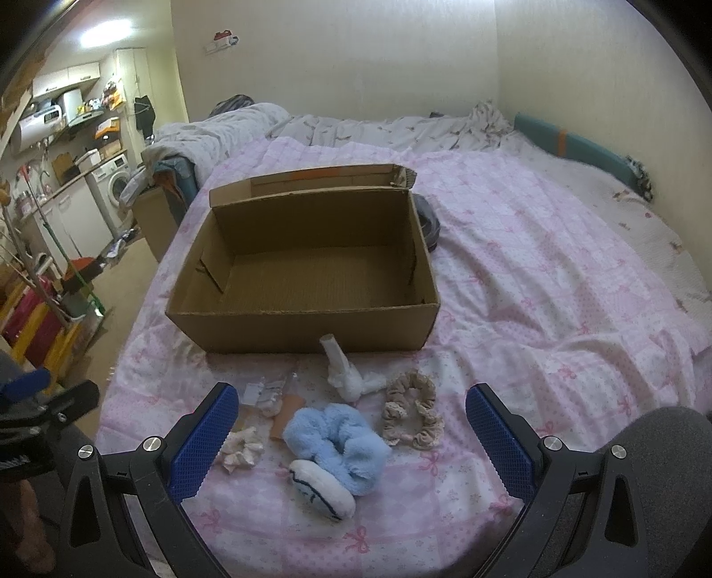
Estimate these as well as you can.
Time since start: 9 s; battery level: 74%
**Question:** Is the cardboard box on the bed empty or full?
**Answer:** The cardboard box is empty.

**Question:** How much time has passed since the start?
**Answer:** 9 seconds have passed since the start.

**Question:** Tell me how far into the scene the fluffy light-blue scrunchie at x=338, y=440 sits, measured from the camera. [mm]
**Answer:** 216 mm

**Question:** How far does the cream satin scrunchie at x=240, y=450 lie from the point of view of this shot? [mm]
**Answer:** 224 mm

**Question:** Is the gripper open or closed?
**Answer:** It is open.

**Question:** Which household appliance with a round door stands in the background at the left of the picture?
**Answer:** It is a white front-loading washing machine.

